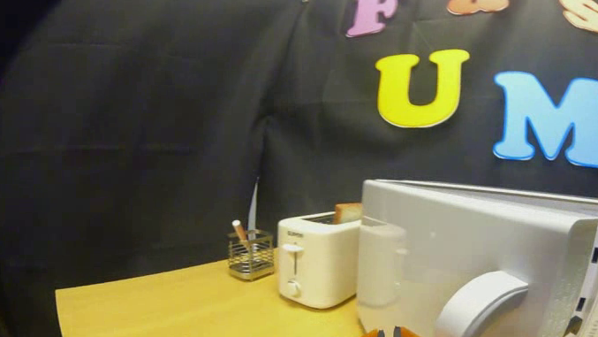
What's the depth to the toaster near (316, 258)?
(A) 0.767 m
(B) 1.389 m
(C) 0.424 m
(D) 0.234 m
(C)

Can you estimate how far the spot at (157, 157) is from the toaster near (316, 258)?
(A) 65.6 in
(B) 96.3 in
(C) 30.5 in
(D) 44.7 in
(C)

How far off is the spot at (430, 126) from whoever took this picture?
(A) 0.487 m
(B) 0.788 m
(B)

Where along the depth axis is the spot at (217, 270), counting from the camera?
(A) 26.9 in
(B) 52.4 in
(A)

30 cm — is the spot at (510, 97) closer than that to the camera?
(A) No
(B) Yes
(A)

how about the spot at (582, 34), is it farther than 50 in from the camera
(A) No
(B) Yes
(A)

